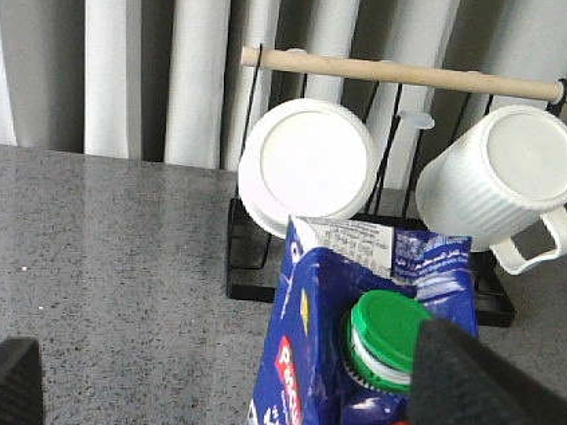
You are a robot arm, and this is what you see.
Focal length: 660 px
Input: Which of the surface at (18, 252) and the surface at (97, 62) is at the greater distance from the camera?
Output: the surface at (97, 62)
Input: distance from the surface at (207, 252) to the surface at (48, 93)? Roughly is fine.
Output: roughly 25 cm
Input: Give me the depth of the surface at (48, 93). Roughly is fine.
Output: roughly 65 cm
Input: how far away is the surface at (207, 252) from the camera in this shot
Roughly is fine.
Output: roughly 55 cm
